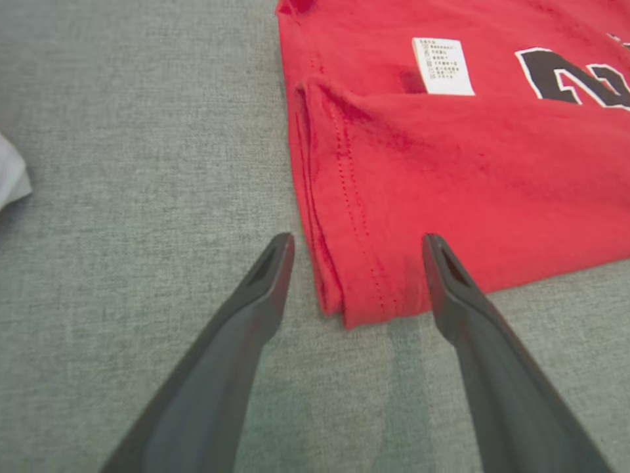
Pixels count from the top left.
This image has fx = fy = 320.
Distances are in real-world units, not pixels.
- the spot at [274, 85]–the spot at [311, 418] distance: 5.2 in
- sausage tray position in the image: Sausage tray not found
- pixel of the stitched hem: [356, 223]
